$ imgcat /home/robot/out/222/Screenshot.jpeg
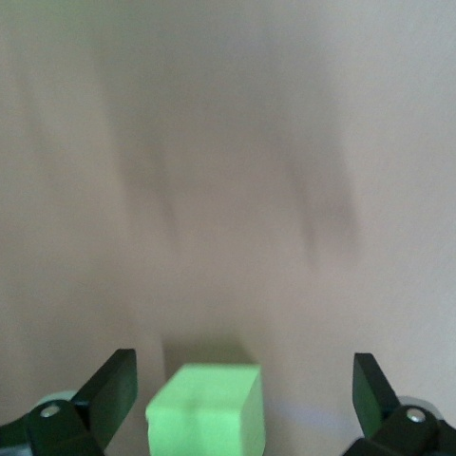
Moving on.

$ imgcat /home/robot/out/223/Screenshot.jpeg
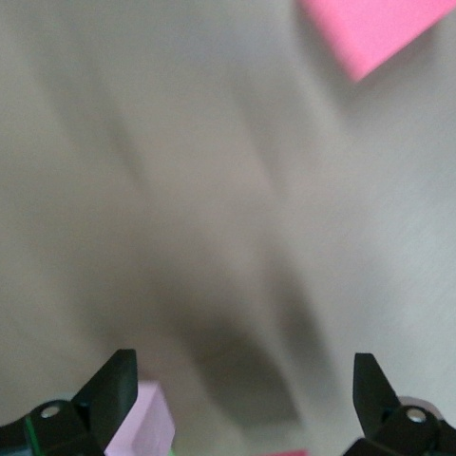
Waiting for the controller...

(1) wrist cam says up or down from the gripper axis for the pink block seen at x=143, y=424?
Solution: down
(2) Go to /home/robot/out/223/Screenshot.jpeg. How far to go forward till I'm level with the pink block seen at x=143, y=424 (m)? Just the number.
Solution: 0.127
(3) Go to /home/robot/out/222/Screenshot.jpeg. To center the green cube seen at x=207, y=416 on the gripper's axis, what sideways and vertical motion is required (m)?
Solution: 0.025 to the left, then 0.047 down
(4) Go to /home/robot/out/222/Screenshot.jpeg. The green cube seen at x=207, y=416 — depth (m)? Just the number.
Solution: 0.210
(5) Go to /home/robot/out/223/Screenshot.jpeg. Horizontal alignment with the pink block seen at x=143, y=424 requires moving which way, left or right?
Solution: left
